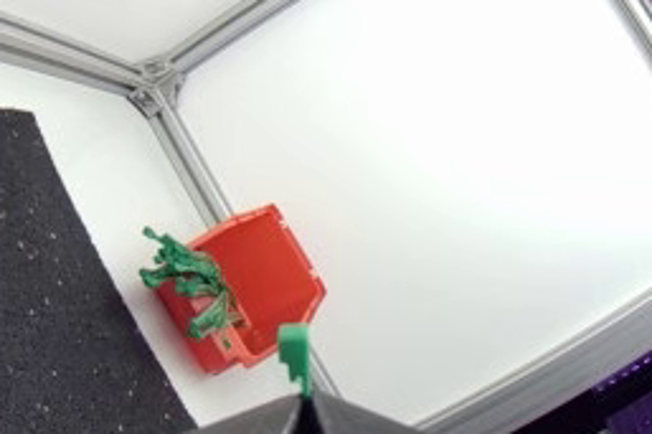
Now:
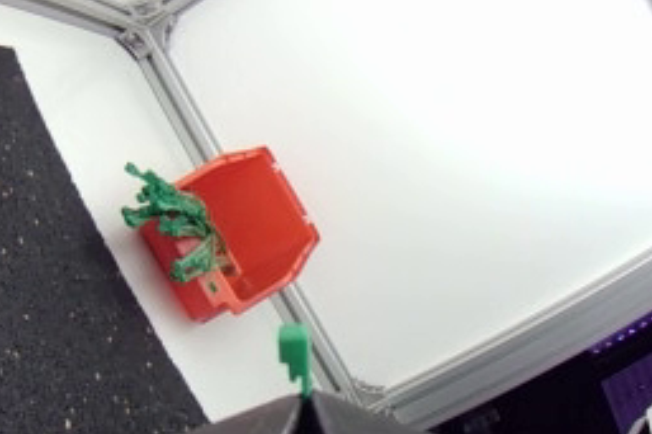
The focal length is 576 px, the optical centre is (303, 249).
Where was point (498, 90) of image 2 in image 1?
[496, 143]
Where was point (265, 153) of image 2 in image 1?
[272, 211]
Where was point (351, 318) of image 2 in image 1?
[357, 366]
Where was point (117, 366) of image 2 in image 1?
[138, 418]
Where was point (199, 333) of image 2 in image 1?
[213, 386]
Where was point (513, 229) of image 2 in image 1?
[512, 278]
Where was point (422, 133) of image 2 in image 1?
[423, 187]
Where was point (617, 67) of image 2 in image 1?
[611, 116]
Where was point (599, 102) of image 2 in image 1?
[594, 152]
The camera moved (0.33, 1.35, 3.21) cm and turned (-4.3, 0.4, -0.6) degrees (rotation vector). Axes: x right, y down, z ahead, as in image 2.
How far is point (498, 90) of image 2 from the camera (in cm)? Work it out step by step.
Match in image 1: (496, 143)
Lens distortion: too large to triangulate
Depth ≈ 78.1 cm
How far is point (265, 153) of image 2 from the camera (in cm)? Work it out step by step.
Match in image 1: (272, 211)
Lens distortion: small
With the camera's turn undone = (272, 211) rotated by (4.3, -0.4, 0.6) degrees = (268, 167)
Disparity in y = 167 - 153 = 14 px
Pixels from centre = 167 - 249 = -82 px
Depth = (focal length · move down - pixels from centre · move ahead) / disparity = (576 · 1.35 - (-82) · 3.21) / 14 = (777.6 - (-263.22)) / 14 = 1040.82 / 14 = 74.3 cm
